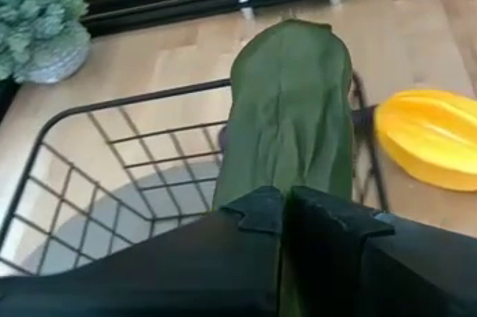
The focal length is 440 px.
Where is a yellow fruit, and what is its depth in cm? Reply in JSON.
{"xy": [444, 135], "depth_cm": 31.8}
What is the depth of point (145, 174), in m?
0.444
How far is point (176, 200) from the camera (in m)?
0.413
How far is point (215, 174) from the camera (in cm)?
42.2
